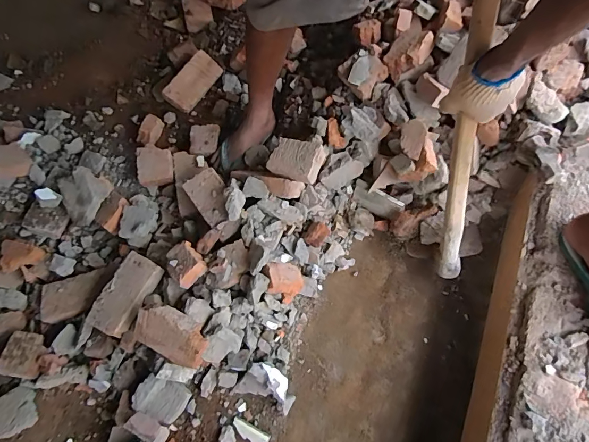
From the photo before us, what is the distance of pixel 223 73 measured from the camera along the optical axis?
109.6 cm

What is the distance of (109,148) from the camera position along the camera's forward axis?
1023 millimetres

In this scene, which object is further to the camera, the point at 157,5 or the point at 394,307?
the point at 157,5

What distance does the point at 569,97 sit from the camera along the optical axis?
860 millimetres

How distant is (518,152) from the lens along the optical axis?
0.861 m

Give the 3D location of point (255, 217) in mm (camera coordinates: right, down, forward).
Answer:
(-90, -7, 866)

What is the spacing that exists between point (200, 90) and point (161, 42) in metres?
0.250

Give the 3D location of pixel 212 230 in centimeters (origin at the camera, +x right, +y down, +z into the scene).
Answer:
(-18.9, 2.1, 85.7)

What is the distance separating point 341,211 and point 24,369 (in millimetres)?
777

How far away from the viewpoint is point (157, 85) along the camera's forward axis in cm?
109.7

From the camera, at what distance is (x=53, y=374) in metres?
0.762

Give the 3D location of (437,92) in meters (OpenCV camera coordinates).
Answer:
(0.319, -0.286, 0.856)

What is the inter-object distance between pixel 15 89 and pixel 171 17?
1.638 feet

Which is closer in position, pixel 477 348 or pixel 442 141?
pixel 477 348

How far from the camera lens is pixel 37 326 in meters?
0.843

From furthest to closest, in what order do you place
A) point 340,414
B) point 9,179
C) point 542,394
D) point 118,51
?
point 118,51, point 9,179, point 340,414, point 542,394

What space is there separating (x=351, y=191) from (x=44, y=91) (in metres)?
0.913

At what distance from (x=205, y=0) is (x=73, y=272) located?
0.905 metres

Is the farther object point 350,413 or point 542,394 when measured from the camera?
point 350,413

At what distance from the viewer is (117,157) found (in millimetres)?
1018

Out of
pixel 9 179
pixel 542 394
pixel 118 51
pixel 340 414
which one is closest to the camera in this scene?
pixel 542 394

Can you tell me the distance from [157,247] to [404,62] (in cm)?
73.1

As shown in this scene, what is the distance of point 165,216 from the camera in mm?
959
